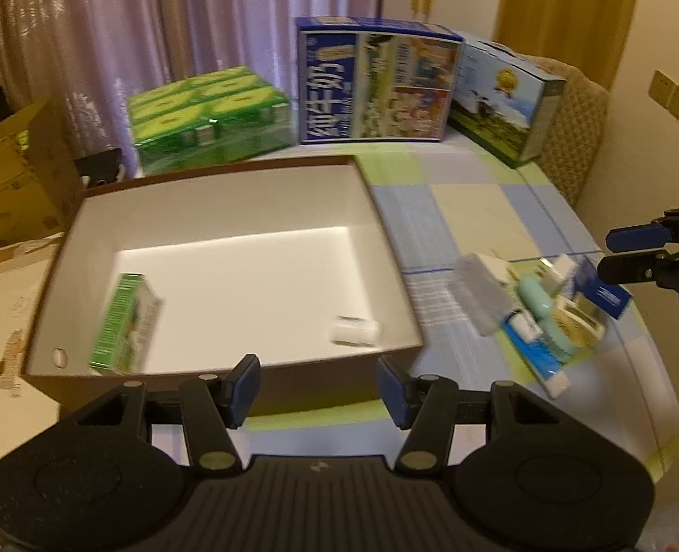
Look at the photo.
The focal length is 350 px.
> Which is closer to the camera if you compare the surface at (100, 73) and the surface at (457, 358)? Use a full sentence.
Looking at the surface at (100, 73) and the surface at (457, 358), what sits nearer the lens is the surface at (457, 358).
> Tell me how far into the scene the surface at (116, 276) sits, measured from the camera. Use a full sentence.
The picture puts the surface at (116, 276) at a depth of 396 mm.
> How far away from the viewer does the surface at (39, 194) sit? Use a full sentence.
The z-distance from the camera to the surface at (39, 194) is 735 mm.
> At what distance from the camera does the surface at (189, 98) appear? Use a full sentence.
From the viewpoint of this photo, the surface at (189, 98) is 519 mm away.
